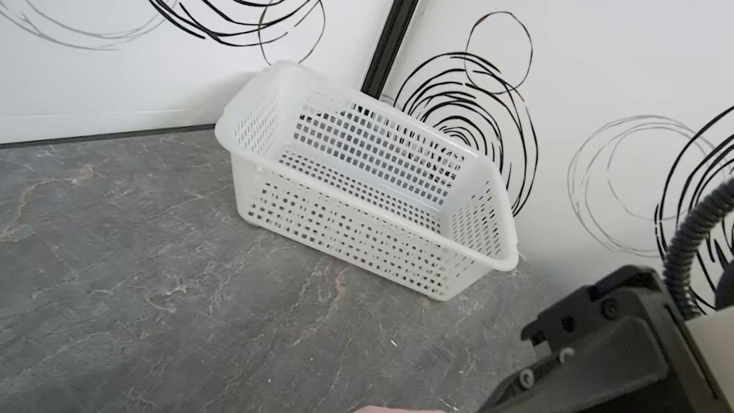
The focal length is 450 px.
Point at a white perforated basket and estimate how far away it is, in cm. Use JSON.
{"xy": [335, 142], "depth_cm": 66.9}
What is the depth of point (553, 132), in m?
0.717
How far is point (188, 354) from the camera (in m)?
0.381
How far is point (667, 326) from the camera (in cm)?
15.7
